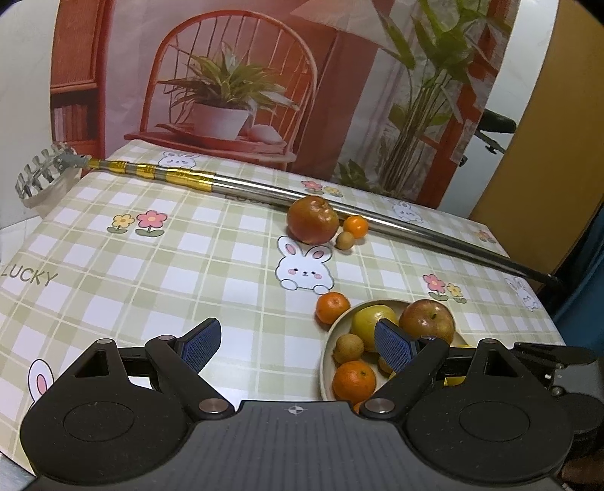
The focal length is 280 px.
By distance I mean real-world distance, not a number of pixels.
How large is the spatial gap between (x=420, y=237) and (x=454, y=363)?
38.1 cm

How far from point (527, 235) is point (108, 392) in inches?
31.86

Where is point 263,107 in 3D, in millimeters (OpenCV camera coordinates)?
(-78, -340, 590)

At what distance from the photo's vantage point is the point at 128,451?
38 mm

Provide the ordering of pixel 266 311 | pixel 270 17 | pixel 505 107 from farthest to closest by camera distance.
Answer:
1. pixel 505 107
2. pixel 270 17
3. pixel 266 311

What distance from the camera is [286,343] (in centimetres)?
24.7

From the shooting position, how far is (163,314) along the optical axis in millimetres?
231

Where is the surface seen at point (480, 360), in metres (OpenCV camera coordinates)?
(0.059, 0.034, 0.072)

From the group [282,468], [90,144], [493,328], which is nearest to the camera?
[282,468]

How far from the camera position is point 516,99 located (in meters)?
0.750

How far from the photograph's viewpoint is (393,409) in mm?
58

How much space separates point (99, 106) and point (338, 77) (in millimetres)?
587

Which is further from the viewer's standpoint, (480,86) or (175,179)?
(480,86)

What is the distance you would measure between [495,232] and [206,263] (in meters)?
0.712

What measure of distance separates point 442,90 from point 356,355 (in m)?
0.705

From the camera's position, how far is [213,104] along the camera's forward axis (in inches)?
22.37

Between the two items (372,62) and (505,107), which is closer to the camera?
(372,62)

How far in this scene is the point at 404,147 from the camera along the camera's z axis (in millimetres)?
684

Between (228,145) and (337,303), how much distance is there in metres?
0.533

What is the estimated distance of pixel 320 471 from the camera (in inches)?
1.58

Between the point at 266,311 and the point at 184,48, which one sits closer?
the point at 266,311

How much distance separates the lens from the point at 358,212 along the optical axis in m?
0.413

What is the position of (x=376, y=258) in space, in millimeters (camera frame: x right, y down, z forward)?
(110, 6, 382)
